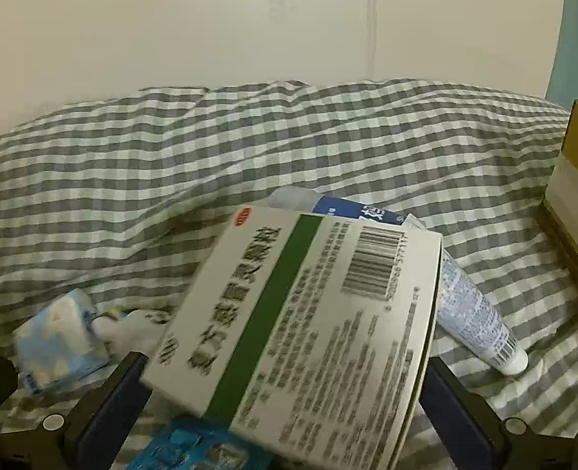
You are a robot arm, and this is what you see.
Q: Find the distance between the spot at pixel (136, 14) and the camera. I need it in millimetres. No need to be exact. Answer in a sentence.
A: The spot at pixel (136, 14) sits 223 millimetres from the camera.
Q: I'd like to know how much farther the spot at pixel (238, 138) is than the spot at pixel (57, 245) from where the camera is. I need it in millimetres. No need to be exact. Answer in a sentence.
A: Compared with the spot at pixel (57, 245), the spot at pixel (238, 138) is farther from the lens by 60 millimetres.
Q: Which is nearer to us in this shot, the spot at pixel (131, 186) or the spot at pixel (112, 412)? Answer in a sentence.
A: Looking at the spot at pixel (131, 186) and the spot at pixel (112, 412), the camera sits closer to the spot at pixel (112, 412).
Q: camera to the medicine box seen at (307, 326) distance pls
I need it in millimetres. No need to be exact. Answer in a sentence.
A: Along the camera's viewing axis, the medicine box seen at (307, 326) is 80 millimetres out.
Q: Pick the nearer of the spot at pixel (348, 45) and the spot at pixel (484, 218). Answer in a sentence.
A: Between the spot at pixel (348, 45) and the spot at pixel (484, 218), the one closer to the camera is the spot at pixel (484, 218).
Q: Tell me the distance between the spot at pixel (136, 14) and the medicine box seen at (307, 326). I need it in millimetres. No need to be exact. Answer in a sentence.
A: The segment joining the spot at pixel (136, 14) and the medicine box seen at (307, 326) has a length of 316 millimetres.
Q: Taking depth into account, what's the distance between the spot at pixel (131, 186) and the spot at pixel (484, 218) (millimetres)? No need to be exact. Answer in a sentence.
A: Between the spot at pixel (131, 186) and the spot at pixel (484, 218), the distance is 271 millimetres.
